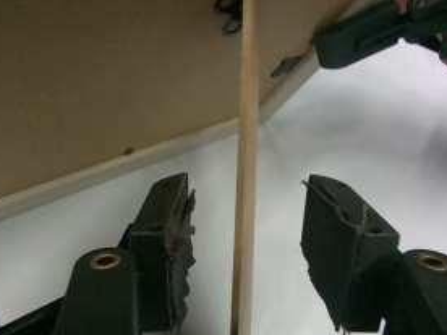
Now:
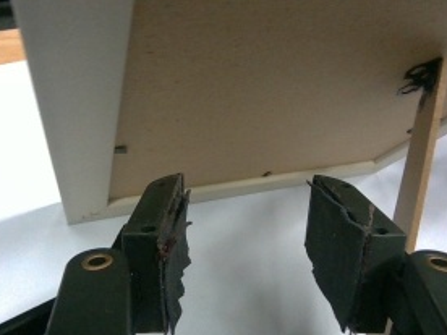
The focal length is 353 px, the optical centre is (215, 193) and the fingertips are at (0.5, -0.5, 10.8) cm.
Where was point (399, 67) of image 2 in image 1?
out of view
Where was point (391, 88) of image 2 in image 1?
[207, 26]
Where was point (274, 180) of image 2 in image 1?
[141, 156]
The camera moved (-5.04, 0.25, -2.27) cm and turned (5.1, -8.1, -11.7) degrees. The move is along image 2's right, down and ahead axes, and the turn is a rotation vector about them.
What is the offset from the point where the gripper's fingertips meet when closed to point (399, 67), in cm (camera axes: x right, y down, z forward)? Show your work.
In image 1: out of view, so can't triangulate
Depth by eye ≈ 14.5 cm
Right of the camera = (x - centre x) × depth / focal length = (399 - 215) × 14.5 / 353 = 7.6 cm
Down from the camera = (y - centre y) × depth / focal length = (67 - 193) × 14.5 / 353 = -5.2 cm
From the fingertips = (right, down, depth) - fingertips = (7.6, -5.2, 14.5) - (0.5, -0.5, 10.8) = (7.1, -4.7, 3.7) cm
Between the fingers? no
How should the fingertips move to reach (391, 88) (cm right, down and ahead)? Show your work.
In image 1: (207, 26)
Lens distortion: small
Corrected for the turn = (207, 26) rotated by (-5.1, 8.1, 11.7) degrees = (286, 68)
Disparity in x = 286 - 391 = -105 px
Pixels from centre = 286 - 215 = 71 px
Depth = (focal length × move right - pixels from centre × move ahead) / disparity = (353 × (-5.04) - 71 × (-2.27)) / (-105) = (-1779.12 - (-161.17)) / (-105) = -1617.95 / (-105) = 15.4 cm
Right of the camera = (x - centre x) × depth / focal length = (391 - 215) × 15.4 / 353 = 7.7 cm
Down from the camera = (y - centre y) × depth / focal length = (88 - 193) × 15.4 / 353 = -4.6 cm
From the fingertips = (right, down, depth) - fingertips = (7.7, -4.6, 15.4) - (0.5, -0.5, 10.8) = (7.2, -4.1, 4.6) cm
Between the fingers? no
